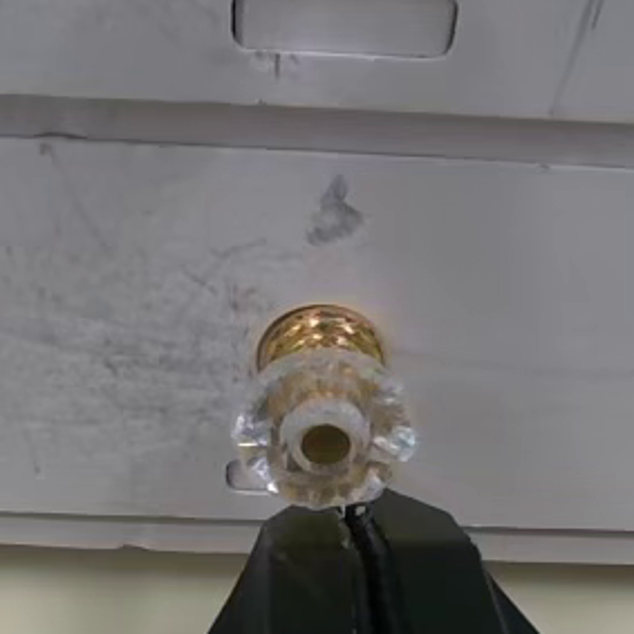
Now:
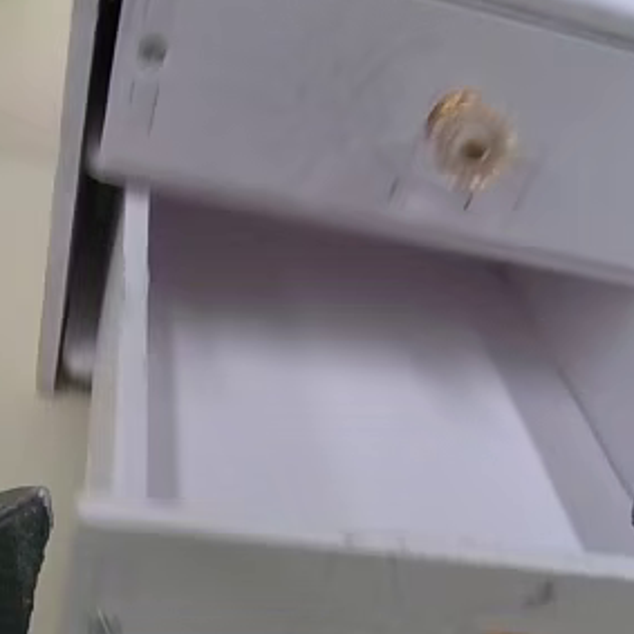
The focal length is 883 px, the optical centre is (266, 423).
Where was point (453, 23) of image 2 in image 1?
out of view
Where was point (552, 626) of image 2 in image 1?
moved
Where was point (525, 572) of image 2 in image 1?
moved
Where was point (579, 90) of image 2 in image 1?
out of view
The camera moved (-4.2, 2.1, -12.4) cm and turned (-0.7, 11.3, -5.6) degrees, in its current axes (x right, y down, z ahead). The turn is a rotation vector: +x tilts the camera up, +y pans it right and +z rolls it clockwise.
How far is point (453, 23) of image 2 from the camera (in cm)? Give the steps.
Same point in image 1: out of view, so can't triangulate
Estimated depth ≈ 17.6 cm
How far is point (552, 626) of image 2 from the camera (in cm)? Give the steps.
Same point in image 1: it moved, so can't triangulate
Estimated depth ≈ 15.6 cm
